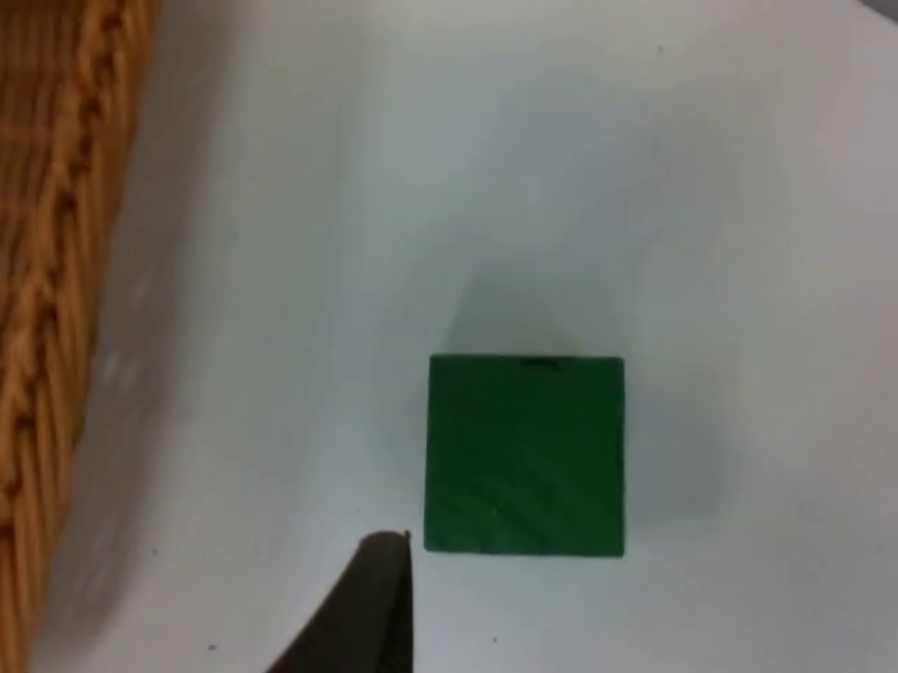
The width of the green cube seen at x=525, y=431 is 4.9 cm.
